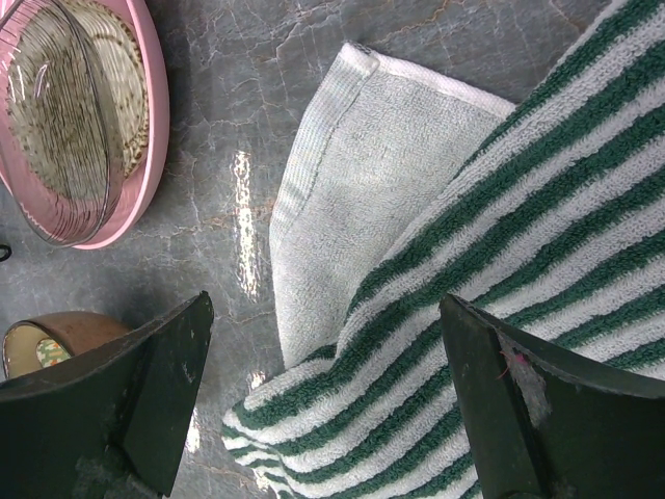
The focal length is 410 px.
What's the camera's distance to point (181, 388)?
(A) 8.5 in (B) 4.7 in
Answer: (B)
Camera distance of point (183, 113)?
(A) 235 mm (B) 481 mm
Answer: (A)
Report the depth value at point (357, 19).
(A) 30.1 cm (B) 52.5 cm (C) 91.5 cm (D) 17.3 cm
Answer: (D)
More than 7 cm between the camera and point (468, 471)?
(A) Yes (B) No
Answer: (A)
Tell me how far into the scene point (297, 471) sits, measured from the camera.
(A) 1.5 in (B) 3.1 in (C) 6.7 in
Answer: (C)
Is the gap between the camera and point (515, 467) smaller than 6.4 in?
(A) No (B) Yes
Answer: (B)
